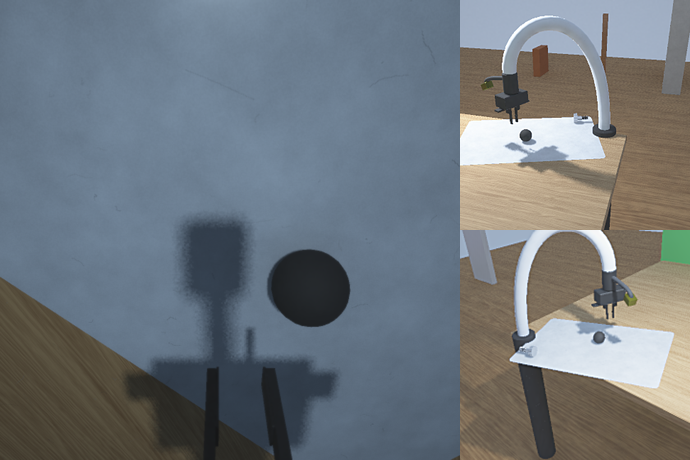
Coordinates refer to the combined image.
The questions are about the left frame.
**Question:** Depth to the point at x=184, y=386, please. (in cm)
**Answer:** 25.7 cm

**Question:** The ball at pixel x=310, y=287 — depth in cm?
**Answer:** 17.4 cm

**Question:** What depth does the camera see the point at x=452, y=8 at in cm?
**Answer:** 15.8 cm

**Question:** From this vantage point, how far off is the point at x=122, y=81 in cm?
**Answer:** 16.6 cm

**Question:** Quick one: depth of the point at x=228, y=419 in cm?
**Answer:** 27.6 cm

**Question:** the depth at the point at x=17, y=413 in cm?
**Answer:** 26.4 cm

